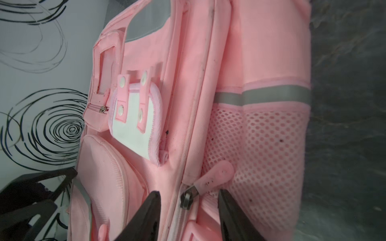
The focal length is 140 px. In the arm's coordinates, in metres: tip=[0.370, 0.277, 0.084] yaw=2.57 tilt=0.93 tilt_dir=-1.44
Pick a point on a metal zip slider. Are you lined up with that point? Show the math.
Metal zip slider: pixel (186, 198)
Where the gripper would land if lowered straight down: (191, 194)
Error right in the picture ≈ -0.003 m
Error up in the picture ≈ -0.002 m
Picture right, in the arm's axes = (cos(yaw), sin(yaw)) = (cos(2.57), sin(2.57)) = (-0.841, 0.541)
Picture up, in the arm's axes = (-sin(yaw), cos(yaw)) = (-0.541, -0.841)
Move = error right × picture right + error up × picture up = -0.003 × (-0.841, 0.541) + (-0.002) × (-0.541, -0.841) = (0.004, 0.000) m
New position = tip + move = (0.370, 0.277) + (0.004, 0.000) = (0.374, 0.277) m
Distance to move = √(0.004² + 0.000²) = 0.004 m
Lined up (within 0.02 m)? 0.004 < 0.02, so yes
